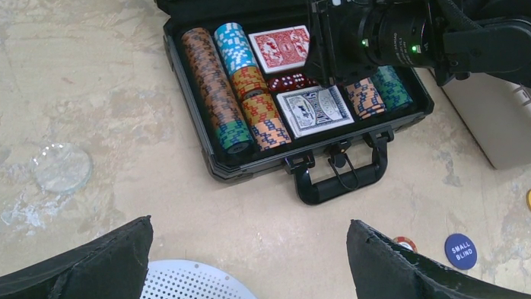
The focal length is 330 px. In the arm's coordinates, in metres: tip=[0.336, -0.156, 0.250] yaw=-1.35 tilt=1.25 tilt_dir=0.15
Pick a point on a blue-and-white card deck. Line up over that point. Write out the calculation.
Blue-and-white card deck: at (315, 111)
Going straight down, the gripper lands at: (221, 267)
Gap right in the image: about 0.115 m
Gap up in the image: about 0.203 m
Image right, in the arm's axes = (cos(yaw), sin(yaw)) = (cos(-1.35), sin(-1.35)) = (0.219, -0.976)
Image up, in the arm's axes = (-sin(yaw), cos(yaw)) = (0.976, 0.219)
Move = gap right * image right + gap up * image up = 0.115 * (0.219, -0.976) + 0.203 * (0.976, 0.219) = (0.223, -0.068) m
Goal = tip + move = (0.336, -0.156) + (0.223, -0.068) = (0.559, -0.224) m
Length of the move = sqrt(0.223^2 + (-0.068)^2) = 0.233 m
Lined up before moving (within 0.02 m)? 0.233 >= 0.02, so no
